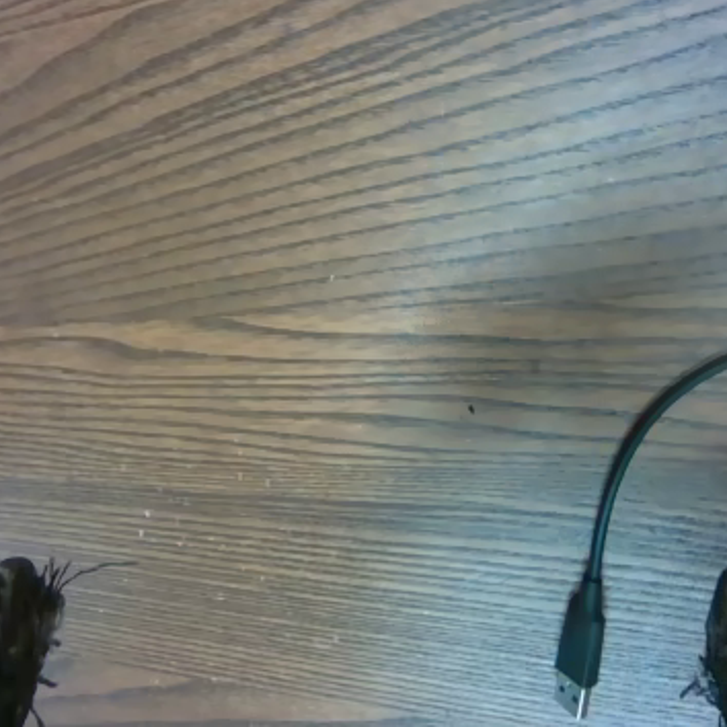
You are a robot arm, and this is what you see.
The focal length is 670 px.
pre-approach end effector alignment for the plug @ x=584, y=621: Right 6.7 centimetres; down 10.7 centimetres.
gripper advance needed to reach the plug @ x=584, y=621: 9.8 centimetres.
